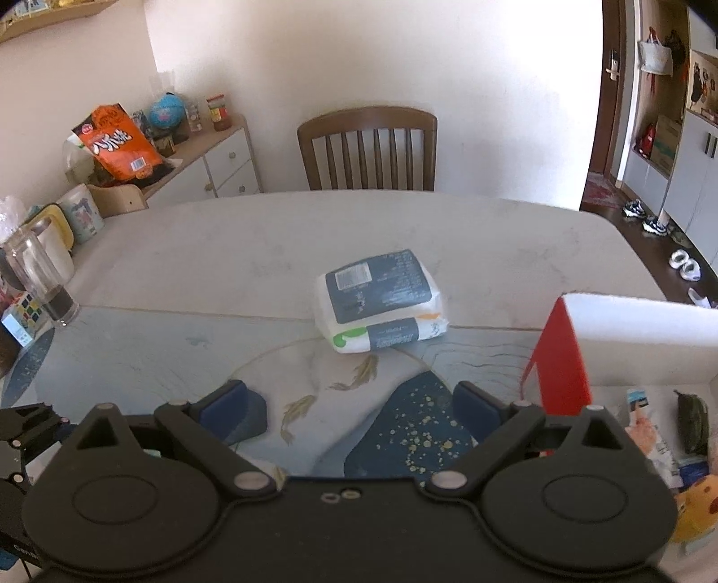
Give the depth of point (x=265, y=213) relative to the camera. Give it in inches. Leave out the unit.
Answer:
21.5
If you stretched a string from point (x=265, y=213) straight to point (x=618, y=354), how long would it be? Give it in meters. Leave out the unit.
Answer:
0.539
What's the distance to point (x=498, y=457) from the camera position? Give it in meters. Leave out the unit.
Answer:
0.062
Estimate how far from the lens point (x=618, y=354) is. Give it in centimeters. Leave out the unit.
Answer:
21.7
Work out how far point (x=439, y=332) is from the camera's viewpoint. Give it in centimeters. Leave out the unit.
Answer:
30.6
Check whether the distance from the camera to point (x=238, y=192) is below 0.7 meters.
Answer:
nope
